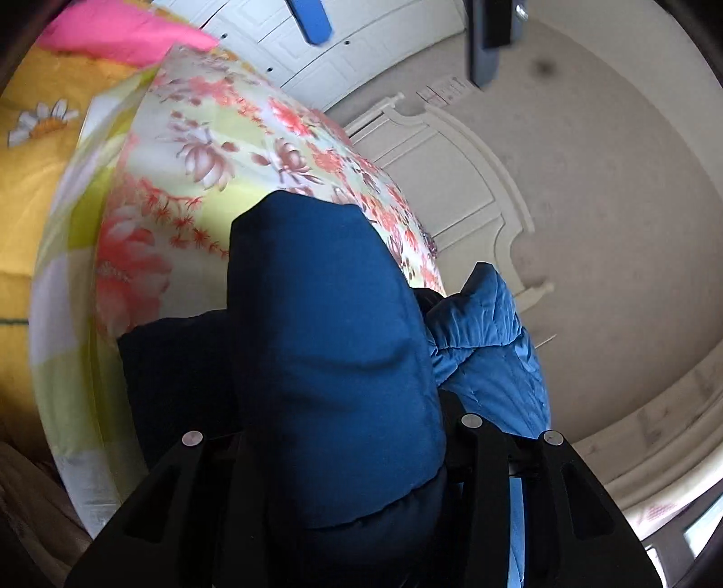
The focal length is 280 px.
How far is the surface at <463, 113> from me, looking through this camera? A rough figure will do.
132 centimetres

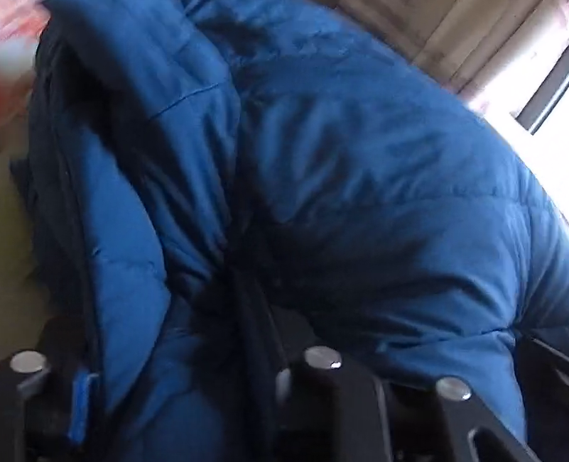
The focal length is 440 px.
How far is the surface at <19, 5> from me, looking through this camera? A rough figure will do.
29 centimetres

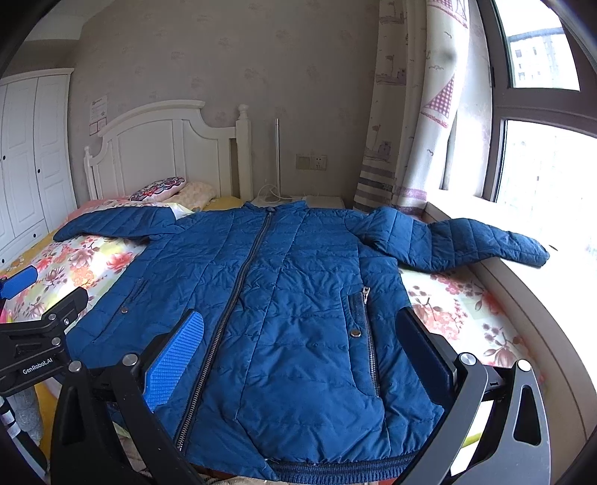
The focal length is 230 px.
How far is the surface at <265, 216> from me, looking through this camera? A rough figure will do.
54 centimetres

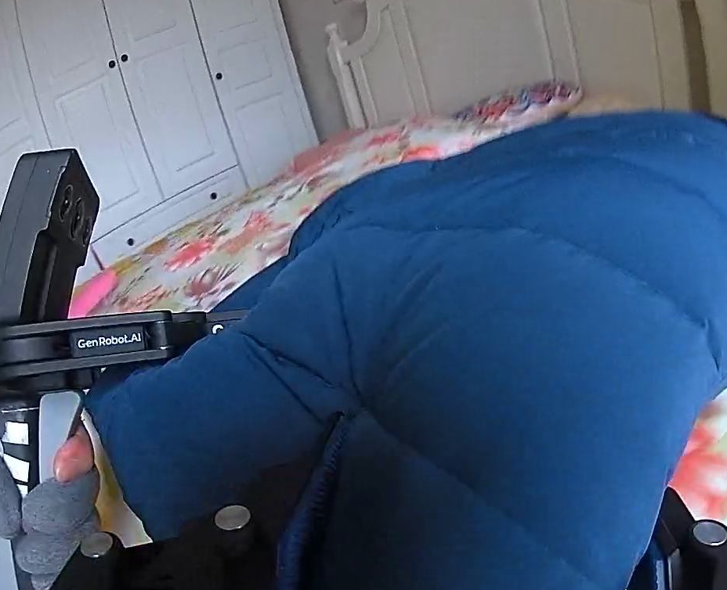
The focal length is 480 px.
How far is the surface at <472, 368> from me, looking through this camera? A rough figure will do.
9 centimetres

